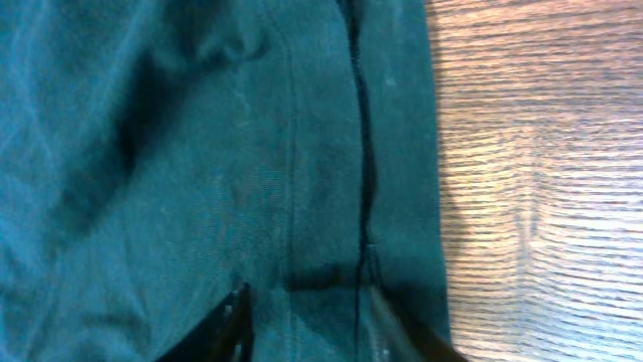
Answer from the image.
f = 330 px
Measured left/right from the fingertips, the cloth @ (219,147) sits 4 centimeters left.
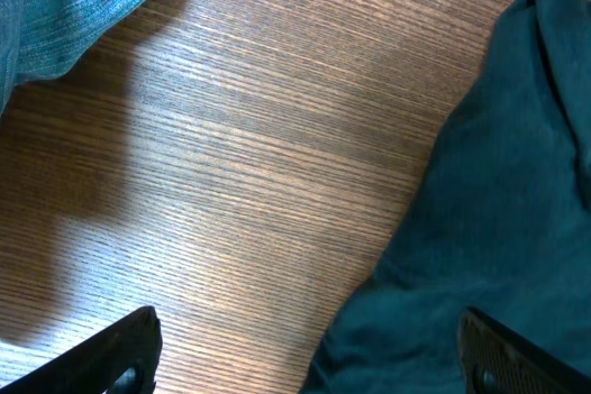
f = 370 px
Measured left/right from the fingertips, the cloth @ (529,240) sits 10 centimeters right.
